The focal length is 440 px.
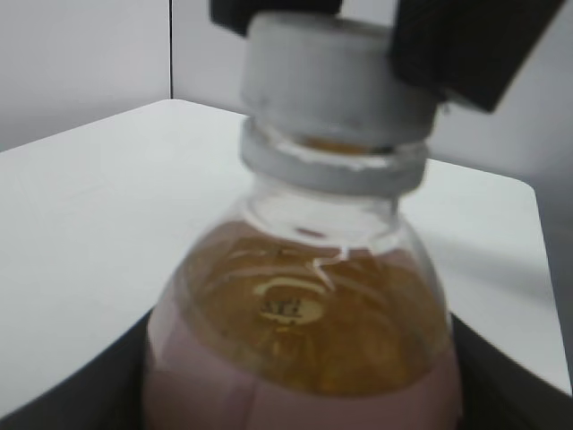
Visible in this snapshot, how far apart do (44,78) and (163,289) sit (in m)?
0.432

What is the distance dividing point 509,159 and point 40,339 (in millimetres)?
571

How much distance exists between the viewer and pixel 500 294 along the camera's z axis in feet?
1.200

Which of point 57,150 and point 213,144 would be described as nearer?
point 57,150

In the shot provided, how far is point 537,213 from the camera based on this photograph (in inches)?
19.80

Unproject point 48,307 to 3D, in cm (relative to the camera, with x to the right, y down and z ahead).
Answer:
(-16.0, 7.3, 30.0)

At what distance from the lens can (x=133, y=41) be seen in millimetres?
689

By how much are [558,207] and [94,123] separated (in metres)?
0.634

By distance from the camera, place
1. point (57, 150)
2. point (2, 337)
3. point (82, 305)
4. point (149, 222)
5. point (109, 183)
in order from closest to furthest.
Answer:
point (2, 337)
point (82, 305)
point (149, 222)
point (109, 183)
point (57, 150)

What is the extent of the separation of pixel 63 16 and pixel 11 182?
265 mm

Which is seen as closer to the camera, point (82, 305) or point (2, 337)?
point (2, 337)

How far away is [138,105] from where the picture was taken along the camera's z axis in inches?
29.12

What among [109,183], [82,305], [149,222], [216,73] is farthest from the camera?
[216,73]

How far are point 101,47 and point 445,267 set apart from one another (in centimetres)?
55.8

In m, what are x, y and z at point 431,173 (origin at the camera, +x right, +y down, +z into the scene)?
(0.189, -0.035, 0.574)

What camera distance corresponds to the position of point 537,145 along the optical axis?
57.5 centimetres

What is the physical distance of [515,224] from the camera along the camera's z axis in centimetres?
47.6

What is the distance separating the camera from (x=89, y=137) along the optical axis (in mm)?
563

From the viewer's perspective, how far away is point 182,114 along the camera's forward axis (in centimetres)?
67.8

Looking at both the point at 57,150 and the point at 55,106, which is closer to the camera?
the point at 57,150

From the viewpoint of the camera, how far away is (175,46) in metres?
0.743

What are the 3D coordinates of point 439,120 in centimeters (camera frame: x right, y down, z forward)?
(21.2, -11.0, 61.3)

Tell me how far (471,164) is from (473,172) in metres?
0.031
